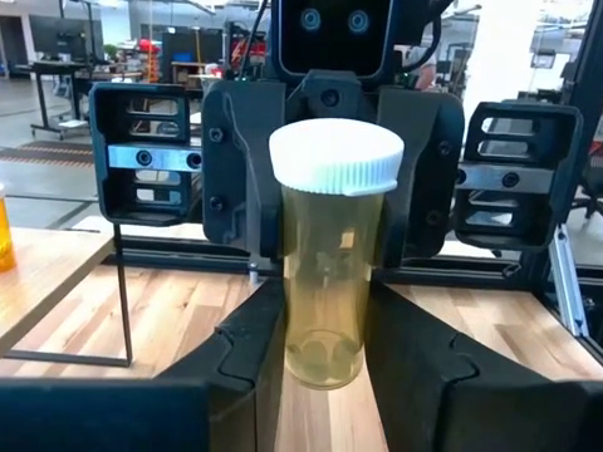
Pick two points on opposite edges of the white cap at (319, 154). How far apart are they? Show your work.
Actual span ≈ 2.6 cm
Edges: (271, 152), (401, 160)
Span in pixels = √((401 − 271)² + (160 − 152)²) = 130 px
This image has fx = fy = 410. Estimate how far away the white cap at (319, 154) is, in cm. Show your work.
Depth = focal length × actual span ÷ span in pixels = 410 × 2.6 ÷ 130 = 8.2 cm
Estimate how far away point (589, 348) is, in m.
0.481
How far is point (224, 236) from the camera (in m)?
0.148
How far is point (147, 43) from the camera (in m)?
4.676
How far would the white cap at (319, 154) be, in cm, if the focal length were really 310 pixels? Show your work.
Depth = focal length × actual span ÷ span in pixels = 310 × 2.6 ÷ 130 = 6.2 cm
